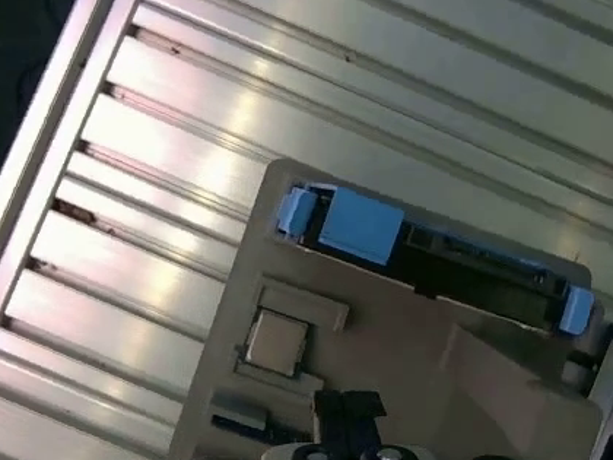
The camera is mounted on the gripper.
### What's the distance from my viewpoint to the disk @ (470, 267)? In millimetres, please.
around 213mm

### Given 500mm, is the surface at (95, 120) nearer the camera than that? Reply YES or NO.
YES

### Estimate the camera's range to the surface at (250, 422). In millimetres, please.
around 340mm

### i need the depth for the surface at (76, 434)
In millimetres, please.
around 368mm

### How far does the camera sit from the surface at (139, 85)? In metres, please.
around 0.360m

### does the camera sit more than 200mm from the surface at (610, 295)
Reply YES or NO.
YES

